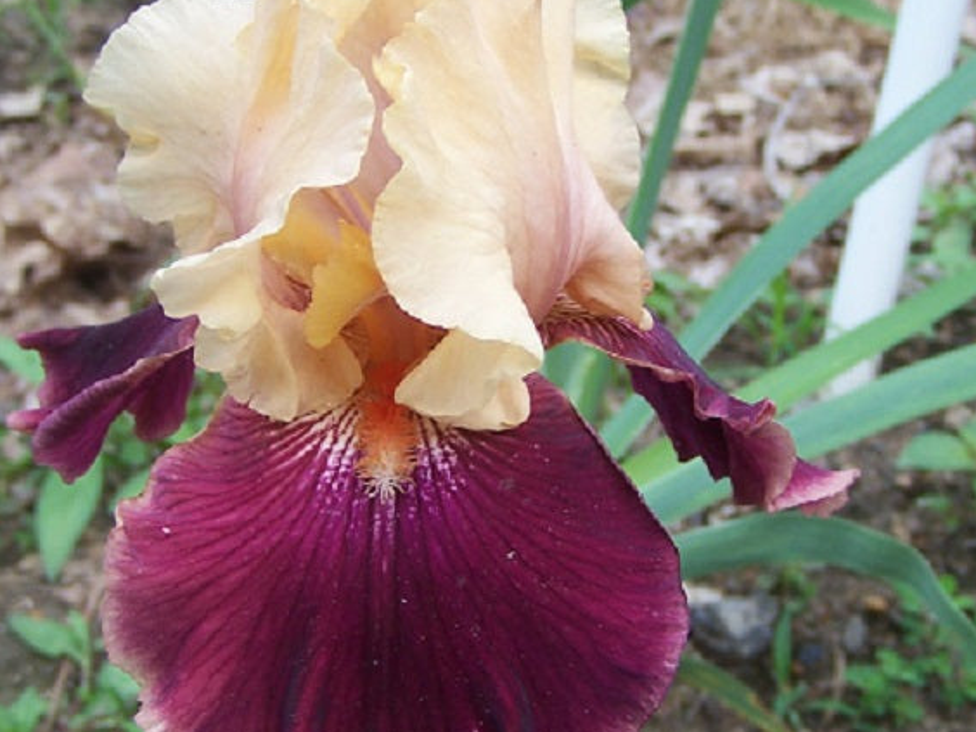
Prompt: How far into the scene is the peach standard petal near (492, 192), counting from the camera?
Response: Approx. 37.1 cm.

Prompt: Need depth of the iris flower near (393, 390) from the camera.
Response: Approx. 39.9 cm.

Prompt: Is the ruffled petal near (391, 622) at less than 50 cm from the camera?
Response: Yes.

